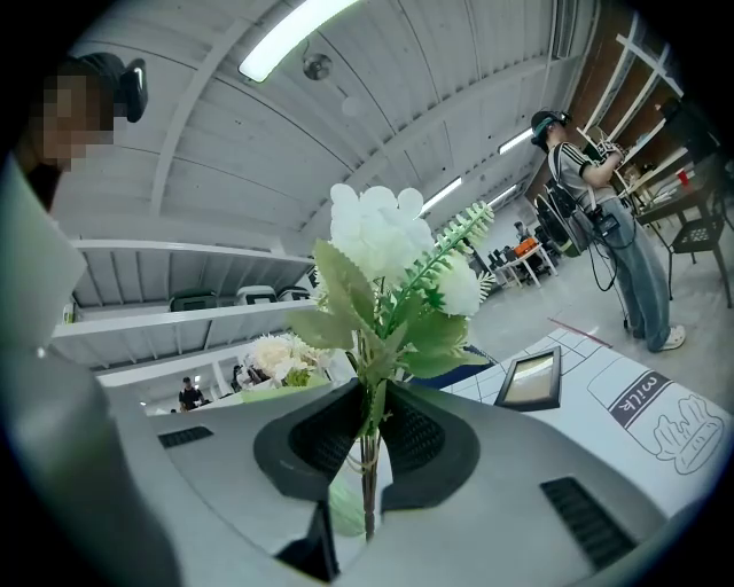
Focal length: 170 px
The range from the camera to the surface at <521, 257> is 288.1 centimeters.
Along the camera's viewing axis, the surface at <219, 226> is 155.8 centimeters out.
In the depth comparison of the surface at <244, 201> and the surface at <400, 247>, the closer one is the surface at <400, 247>.
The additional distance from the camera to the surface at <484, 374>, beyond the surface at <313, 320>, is 28.5 centimeters.
